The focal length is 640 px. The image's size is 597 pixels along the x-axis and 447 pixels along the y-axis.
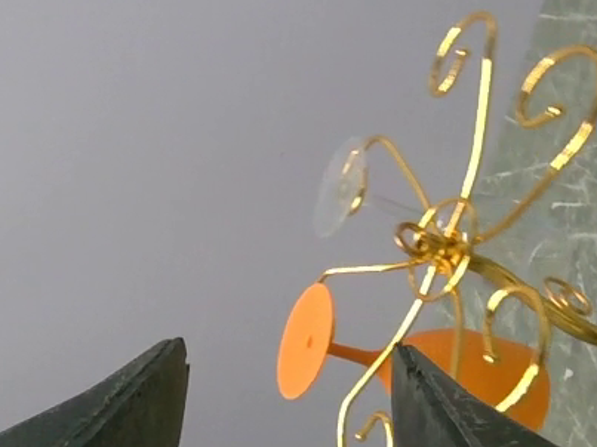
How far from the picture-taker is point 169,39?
766 mm

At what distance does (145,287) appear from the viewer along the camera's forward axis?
2.540 feet

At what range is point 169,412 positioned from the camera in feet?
0.423

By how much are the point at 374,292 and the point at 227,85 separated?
329mm

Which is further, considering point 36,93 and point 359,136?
point 359,136

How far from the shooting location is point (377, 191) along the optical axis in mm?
858

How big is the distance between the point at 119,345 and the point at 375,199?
0.377 m

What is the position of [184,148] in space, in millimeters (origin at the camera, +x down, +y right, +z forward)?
(-88, -136, 779)

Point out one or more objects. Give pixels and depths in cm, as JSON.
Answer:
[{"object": "rack", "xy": [458, 239], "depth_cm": 32.6}]

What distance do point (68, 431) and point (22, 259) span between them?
702 mm

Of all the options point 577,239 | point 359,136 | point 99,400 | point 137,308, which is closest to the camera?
point 99,400

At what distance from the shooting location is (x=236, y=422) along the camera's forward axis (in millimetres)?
818

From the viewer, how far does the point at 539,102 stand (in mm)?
841

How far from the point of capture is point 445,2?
0.871 meters

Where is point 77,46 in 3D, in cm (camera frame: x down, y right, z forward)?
(-19.6, -24.6, 73.7)

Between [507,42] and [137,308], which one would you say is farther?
[507,42]

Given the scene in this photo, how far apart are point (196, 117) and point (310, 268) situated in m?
0.237

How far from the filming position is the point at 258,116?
80.4cm
